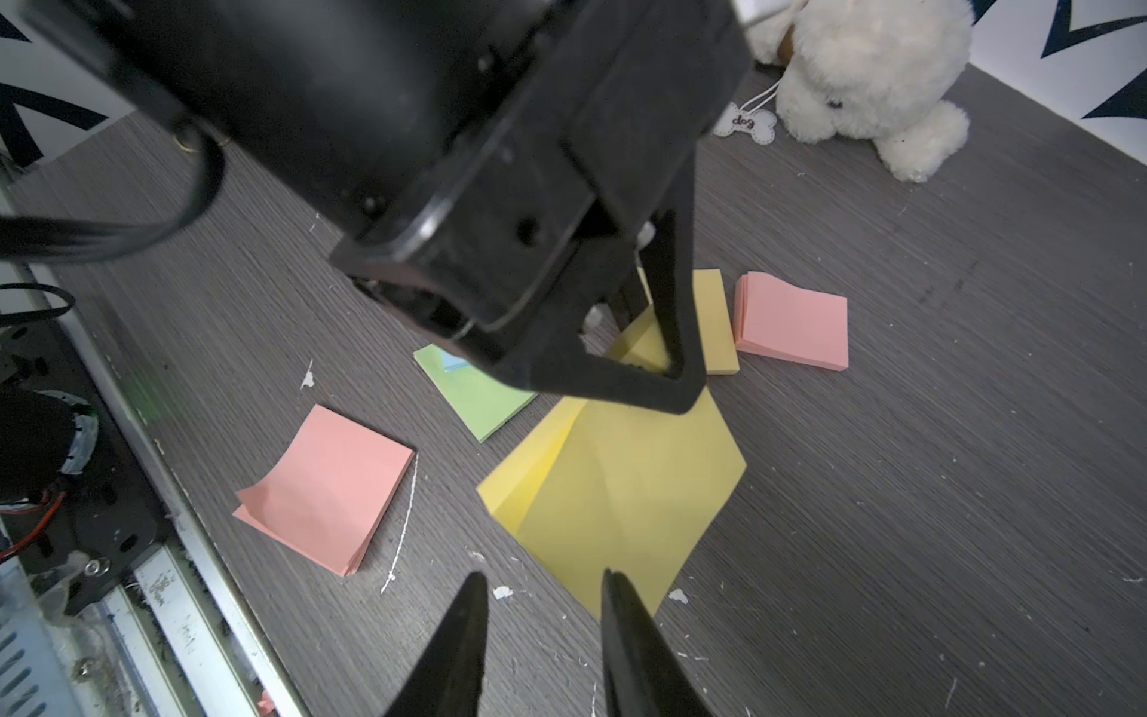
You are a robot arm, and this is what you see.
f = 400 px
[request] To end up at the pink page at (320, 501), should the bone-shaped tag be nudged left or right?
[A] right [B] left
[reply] B
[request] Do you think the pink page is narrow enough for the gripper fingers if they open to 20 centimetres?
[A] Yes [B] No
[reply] A
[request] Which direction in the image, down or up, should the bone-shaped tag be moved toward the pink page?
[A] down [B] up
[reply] A
